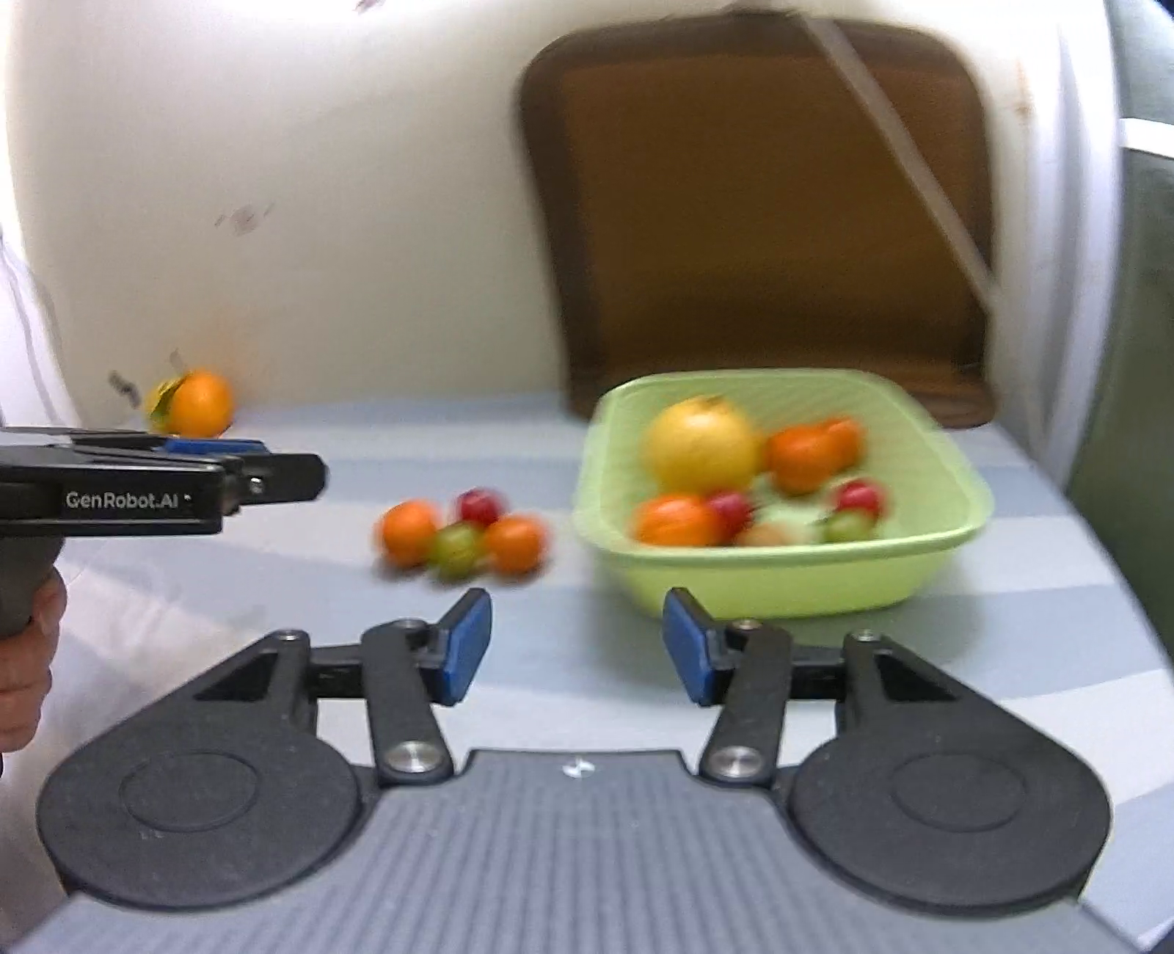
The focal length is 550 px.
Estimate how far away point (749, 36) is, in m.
0.234
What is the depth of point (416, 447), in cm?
40.8
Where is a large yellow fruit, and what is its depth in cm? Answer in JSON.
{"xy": [701, 448], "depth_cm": 25.4}
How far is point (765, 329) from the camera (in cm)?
35.0
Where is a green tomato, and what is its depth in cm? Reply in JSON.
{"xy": [454, 546], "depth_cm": 25.6}
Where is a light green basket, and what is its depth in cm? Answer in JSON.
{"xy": [946, 514], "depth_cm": 20.0}
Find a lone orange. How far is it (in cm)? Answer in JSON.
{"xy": [198, 401], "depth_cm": 45.0}
